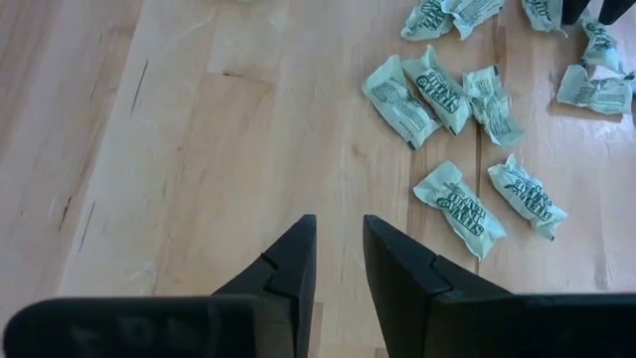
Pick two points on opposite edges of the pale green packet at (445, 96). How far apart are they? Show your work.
True size: about 5.1 cm
Edge pixels: (419, 59), (465, 124)
Size in pixels = sqrt((465 - 419)^2 + (124 - 59)^2) = 80 px
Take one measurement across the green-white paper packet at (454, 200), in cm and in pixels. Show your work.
True size: about 5.4 cm
Edge pixels: (429, 174), (494, 241)
Size in pixels = sqrt((494 - 429)^2 + (241 - 174)^2) = 93 px
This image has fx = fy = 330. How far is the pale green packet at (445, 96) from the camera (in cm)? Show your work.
Depth = focal length * true size / size in pixels = 330 * 5.1 / 80 = 21.0 cm
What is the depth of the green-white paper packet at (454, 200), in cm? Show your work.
Depth = focal length * true size / size in pixels = 330 * 5.4 / 93 = 19.2 cm
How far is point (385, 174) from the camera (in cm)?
19.4
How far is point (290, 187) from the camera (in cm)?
18.6
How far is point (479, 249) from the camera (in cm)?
18.5
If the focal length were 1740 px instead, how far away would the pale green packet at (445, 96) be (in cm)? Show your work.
Depth = focal length * true size / size in pixels = 1740 * 5.1 / 80 = 110.9 cm
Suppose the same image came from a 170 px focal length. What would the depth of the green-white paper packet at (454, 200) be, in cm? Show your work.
Depth = focal length * true size / size in pixels = 170 * 5.4 / 93 = 9.9 cm
